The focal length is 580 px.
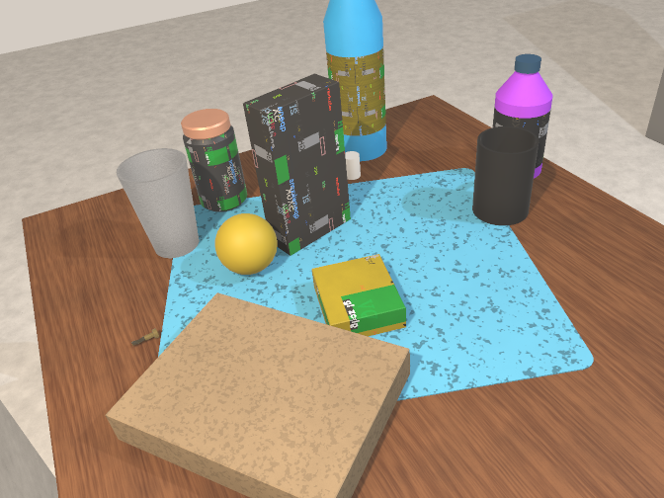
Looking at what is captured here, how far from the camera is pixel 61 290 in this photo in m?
0.651

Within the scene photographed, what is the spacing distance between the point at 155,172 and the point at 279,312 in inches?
9.90

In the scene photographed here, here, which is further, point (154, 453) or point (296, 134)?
point (296, 134)

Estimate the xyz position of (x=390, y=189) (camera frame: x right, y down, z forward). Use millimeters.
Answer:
(77, -79, 754)

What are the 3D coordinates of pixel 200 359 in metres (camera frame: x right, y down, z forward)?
(-0.114, 0.095, 0.502)

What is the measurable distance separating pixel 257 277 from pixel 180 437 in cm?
22.8

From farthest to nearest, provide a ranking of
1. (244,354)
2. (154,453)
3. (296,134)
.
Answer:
(296,134)
(244,354)
(154,453)

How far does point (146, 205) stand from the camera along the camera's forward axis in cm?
62.3

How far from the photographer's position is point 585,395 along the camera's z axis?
18.81 inches

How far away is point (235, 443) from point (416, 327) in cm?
20.8

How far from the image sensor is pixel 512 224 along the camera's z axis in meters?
0.670

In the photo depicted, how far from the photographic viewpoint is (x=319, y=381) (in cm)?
47.0

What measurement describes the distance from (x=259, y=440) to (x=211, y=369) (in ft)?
0.284

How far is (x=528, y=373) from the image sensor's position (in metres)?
0.499

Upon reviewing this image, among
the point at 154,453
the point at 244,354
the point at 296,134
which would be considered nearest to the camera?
the point at 154,453

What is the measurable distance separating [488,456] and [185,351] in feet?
0.882

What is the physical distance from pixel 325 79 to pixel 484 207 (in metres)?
0.234

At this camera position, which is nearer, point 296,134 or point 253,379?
point 253,379

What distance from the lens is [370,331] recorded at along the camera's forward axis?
547mm

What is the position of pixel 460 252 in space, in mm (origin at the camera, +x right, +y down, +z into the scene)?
(144, 4, 639)

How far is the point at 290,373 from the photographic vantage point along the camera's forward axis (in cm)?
48.0

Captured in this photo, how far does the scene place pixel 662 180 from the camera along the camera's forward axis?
2.271 meters
